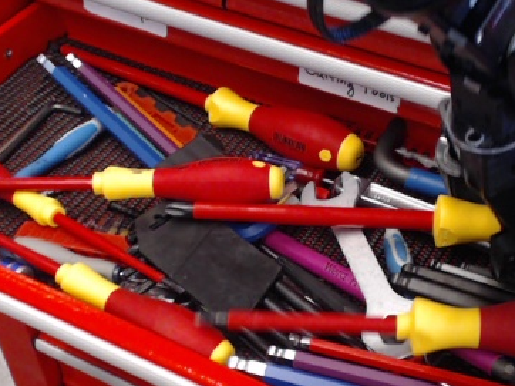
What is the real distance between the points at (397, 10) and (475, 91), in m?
0.099
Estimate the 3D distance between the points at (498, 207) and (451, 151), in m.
0.052
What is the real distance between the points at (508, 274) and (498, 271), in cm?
1.2
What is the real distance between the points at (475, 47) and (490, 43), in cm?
0.8
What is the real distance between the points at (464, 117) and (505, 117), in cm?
2.5
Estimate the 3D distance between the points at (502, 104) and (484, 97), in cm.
0.9
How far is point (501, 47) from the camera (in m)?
0.315
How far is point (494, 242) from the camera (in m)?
0.433
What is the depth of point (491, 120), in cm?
36.9
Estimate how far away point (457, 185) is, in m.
0.480
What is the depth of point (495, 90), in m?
0.355
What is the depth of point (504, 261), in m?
0.432
